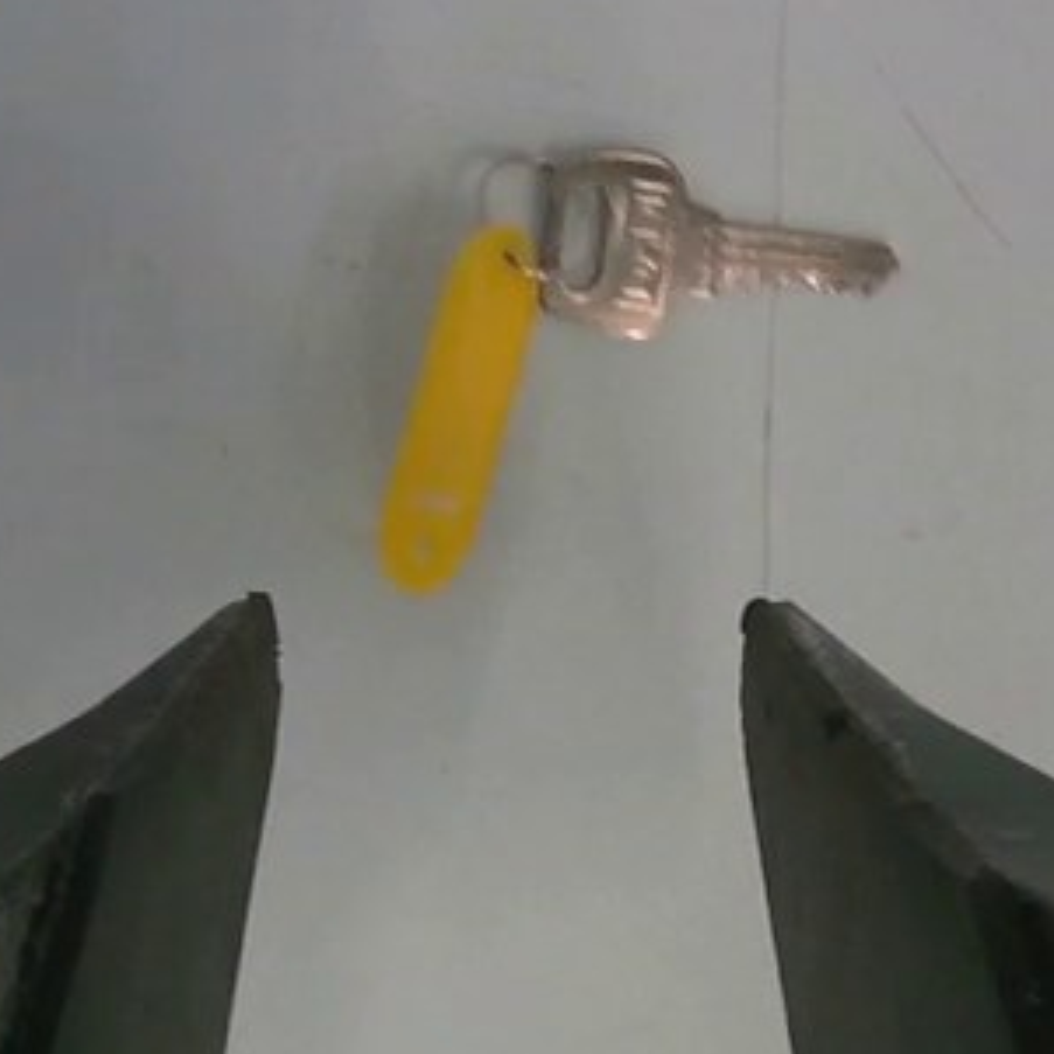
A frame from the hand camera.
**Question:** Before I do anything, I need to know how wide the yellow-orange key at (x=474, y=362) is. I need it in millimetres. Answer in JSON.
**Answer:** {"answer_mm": 13}

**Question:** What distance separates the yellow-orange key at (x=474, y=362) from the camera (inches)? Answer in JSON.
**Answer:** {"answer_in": 6.9}

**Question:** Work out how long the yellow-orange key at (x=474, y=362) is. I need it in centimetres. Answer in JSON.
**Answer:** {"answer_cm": 4.8}

